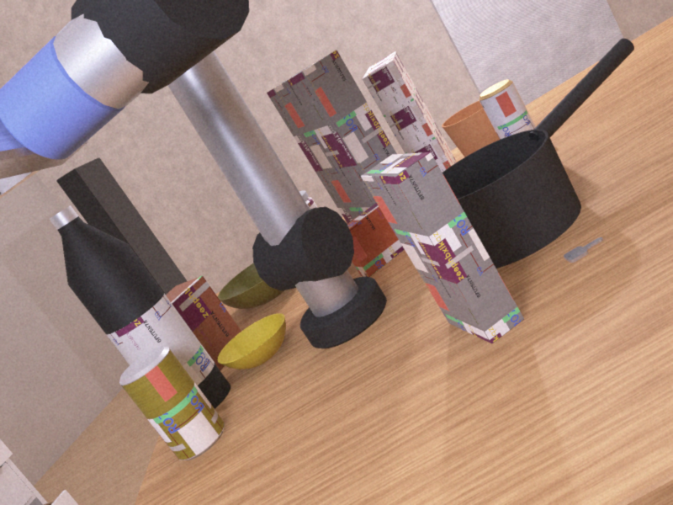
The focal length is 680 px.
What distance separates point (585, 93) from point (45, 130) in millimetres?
624

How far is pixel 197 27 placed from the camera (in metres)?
0.433

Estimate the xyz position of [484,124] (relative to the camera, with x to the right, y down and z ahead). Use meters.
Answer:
(0.231, -0.201, 1.058)

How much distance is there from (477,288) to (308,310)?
325 mm

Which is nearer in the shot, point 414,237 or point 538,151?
point 414,237

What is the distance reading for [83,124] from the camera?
1.620 ft

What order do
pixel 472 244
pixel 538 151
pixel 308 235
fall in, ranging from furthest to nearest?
pixel 308 235, pixel 538 151, pixel 472 244

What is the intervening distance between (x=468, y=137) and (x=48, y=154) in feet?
2.343

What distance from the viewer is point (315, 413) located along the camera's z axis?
0.707 metres

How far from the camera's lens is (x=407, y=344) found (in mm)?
729

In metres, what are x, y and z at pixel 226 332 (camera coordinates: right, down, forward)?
(-0.165, 0.121, 1.018)

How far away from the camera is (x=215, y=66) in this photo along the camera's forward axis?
77.1cm

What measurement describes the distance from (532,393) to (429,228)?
16.5cm

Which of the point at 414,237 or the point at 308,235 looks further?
the point at 308,235

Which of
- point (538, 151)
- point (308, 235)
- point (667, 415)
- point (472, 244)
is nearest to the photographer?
point (667, 415)

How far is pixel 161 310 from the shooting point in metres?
0.849

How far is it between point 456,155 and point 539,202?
61.2 centimetres

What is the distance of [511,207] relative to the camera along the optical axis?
73.7 centimetres

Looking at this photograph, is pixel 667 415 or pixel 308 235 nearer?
pixel 667 415

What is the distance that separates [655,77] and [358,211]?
0.515m

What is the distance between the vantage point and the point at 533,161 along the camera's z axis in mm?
735

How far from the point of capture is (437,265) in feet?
2.074

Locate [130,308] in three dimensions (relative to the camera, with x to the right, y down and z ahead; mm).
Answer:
(-251, 68, 827)
